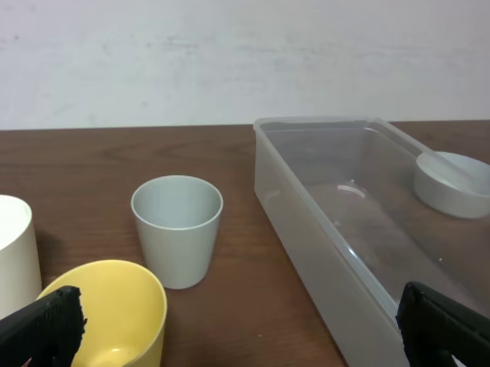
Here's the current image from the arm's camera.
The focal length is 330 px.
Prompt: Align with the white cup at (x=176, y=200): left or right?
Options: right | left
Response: left

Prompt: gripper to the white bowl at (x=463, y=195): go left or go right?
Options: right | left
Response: right

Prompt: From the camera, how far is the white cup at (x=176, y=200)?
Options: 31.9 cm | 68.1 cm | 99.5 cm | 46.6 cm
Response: 31.9 cm

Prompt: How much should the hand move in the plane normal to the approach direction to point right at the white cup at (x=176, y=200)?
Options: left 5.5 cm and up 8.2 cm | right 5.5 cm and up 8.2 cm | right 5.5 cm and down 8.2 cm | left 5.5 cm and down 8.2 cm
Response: left 5.5 cm and down 8.2 cm

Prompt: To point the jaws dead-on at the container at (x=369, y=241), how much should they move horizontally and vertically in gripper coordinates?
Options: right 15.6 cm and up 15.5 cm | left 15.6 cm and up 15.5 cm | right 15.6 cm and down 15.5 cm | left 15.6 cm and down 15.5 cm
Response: right 15.6 cm and down 15.5 cm

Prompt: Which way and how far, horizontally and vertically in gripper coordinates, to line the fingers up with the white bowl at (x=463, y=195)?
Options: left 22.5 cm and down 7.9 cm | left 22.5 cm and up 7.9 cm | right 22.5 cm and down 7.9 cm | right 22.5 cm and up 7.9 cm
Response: right 22.5 cm and down 7.9 cm

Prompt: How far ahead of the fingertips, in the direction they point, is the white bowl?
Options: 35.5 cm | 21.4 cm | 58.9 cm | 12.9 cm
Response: 21.4 cm

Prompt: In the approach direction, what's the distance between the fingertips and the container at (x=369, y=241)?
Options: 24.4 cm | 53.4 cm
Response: 24.4 cm

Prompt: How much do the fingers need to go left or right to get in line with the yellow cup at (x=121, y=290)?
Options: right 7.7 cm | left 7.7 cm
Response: left 7.7 cm

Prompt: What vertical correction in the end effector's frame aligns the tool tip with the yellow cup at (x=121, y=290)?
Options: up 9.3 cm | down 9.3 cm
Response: down 9.3 cm

